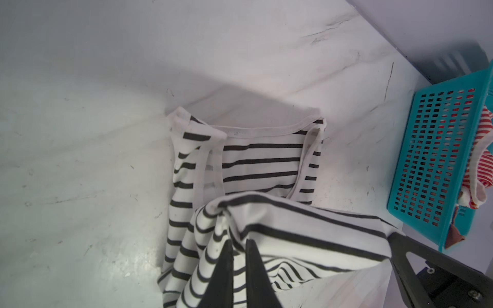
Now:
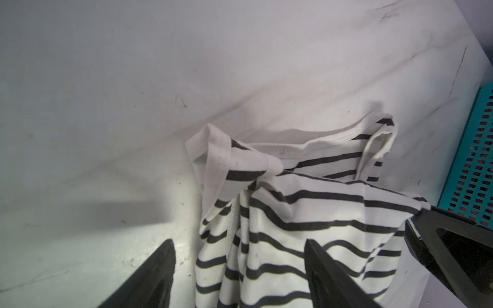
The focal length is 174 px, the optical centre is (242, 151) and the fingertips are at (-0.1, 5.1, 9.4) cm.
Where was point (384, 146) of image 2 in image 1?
[315, 139]
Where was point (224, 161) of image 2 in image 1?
[182, 126]
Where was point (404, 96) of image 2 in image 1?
[340, 97]
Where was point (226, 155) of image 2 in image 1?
[185, 124]
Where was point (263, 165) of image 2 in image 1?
[209, 132]
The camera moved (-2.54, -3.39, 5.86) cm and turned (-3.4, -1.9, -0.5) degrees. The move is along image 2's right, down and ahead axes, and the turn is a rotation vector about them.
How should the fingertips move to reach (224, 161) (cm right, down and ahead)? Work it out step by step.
Same point in image 1: (182, 126)
Lens distortion: small, but non-square pixels can throw off triangulation
Depth by eye ≈ 8.7 cm
Right of the camera = (x - centre x) × depth / focal length = (224 - 242) × 8.7 / 174 = -0.9 cm
Down from the camera = (y - centre y) × depth / focal length = (161 - 151) × 8.7 / 174 = 0.5 cm
From the fingertips = (right, down, depth) - fingertips = (-0.9, 0.5, 8.7) - (-0.1, 5.1, 9.4) = (-0.8, -4.6, -0.7) cm
Would closing now pinch that exact spot? no
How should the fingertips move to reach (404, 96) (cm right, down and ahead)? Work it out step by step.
Same point in image 1: (340, 97)
Lens distortion: small
With the camera's turn undone = (340, 97) rotated by (3.4, 1.9, 0.5) degrees = (350, 85)
Parallax in x = 350 - 404 = -54 px
Pixels from centre = 350 - 242 = 108 px
Depth = (focal length × move right - pixels from centre × move ahead) / parallax = (174 × (-2.54) - 108 × 5.86) / (-54) = (-441.96 - 632.88) / (-54) = -1074.84 / (-54) = 19.9 cm
Right of the camera ≈ 18.6 cm
Down from the camera ≈ -6.0 cm
From the fingertips = (right, down, depth) - fingertips = (18.6, -6.0, 19.9) - (-0.1, 5.1, 9.4) = (18.7, -11.1, 10.5) cm
Would closing now pinch that exact spot? no
